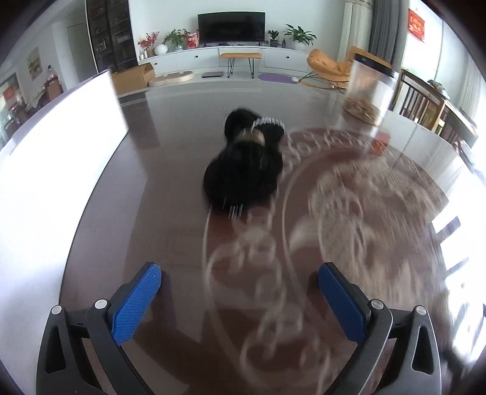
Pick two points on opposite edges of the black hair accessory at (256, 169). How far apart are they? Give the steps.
Physical span ≈ 4.6 cm
Endpoints: (217, 155), (278, 177)
Span in pixels = √((278 - 217)² + (177 - 155)²) = 65 px
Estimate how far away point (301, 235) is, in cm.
12.6
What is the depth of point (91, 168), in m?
0.146
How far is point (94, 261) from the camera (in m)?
0.111
